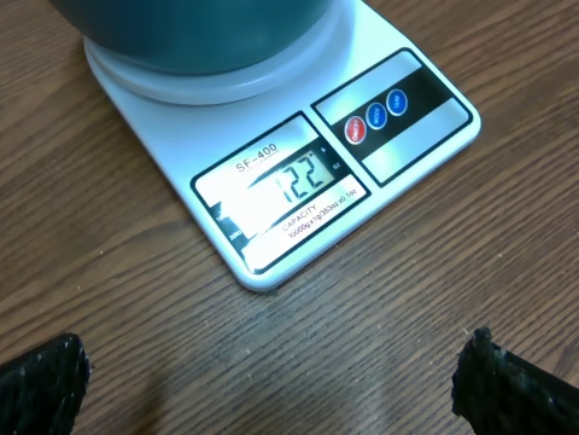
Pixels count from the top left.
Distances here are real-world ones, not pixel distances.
So how far is the point at (286,93) from the point at (113,220)?

It's about 0.110 metres.

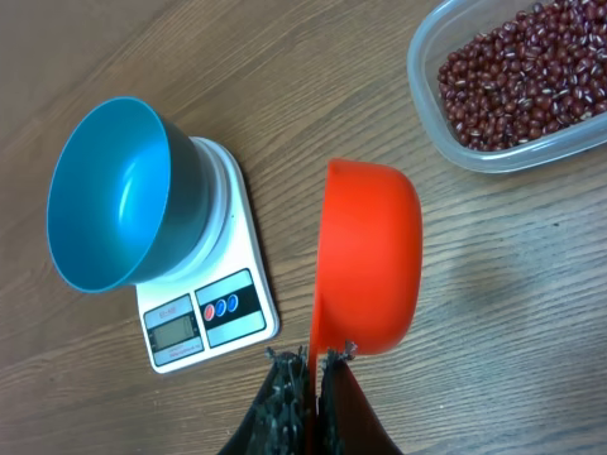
So how far is the point at (325,387) from the point at (85,343)?

It's about 0.509 metres.

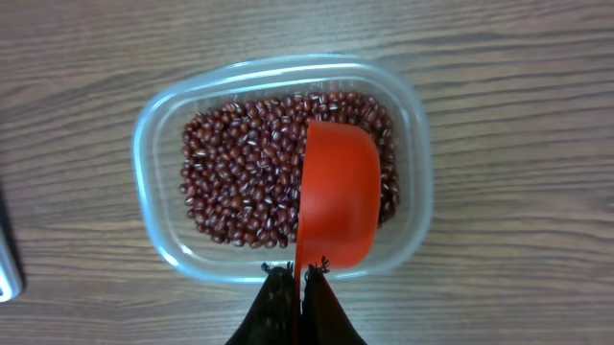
So how far is the point at (112,28) from the point at (394,16)?

It's about 0.209 metres.

